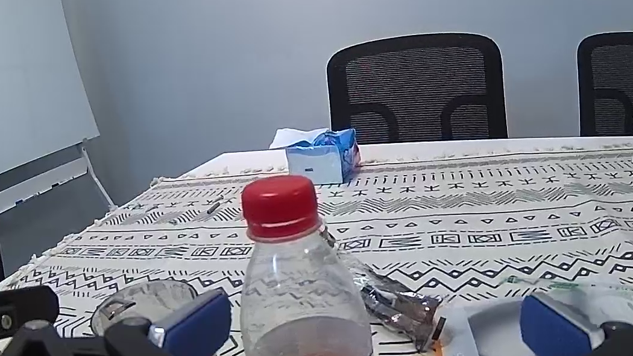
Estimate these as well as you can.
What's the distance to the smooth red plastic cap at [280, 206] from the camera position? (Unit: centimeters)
The smooth red plastic cap at [280, 206] sits about 19.0 cm away.
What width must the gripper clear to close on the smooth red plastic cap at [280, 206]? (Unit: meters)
Looks like 0.034 m.
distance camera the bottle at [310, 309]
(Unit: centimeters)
About 19.5 cm.
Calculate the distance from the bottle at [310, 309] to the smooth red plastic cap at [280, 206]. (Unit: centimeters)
About 4.7 cm.
